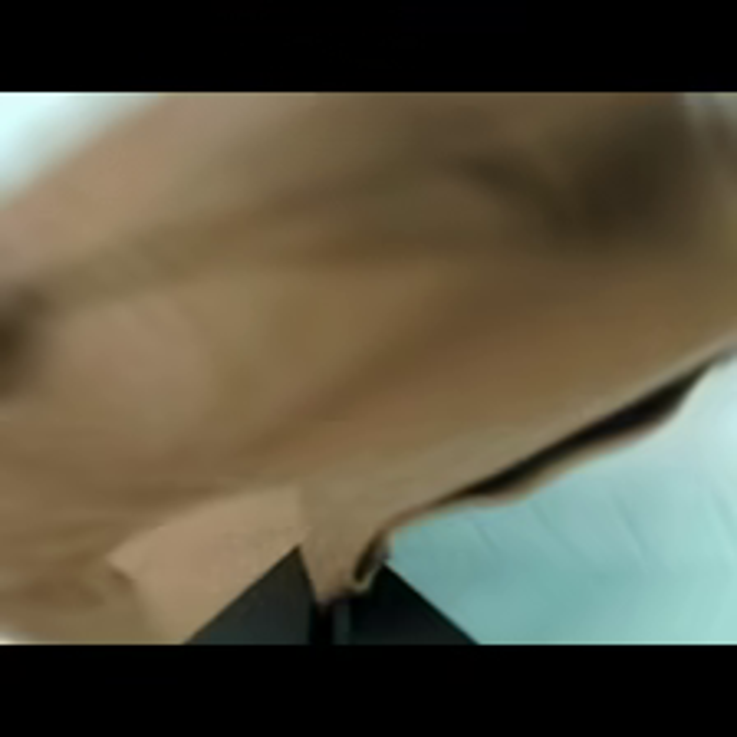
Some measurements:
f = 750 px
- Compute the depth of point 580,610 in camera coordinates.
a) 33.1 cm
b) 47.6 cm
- a
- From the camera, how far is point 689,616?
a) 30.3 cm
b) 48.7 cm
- a
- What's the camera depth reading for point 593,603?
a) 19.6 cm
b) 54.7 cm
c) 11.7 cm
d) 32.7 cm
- d
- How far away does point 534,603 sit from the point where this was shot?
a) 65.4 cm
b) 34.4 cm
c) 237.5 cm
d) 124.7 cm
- b
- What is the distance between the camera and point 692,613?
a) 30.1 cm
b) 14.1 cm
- a
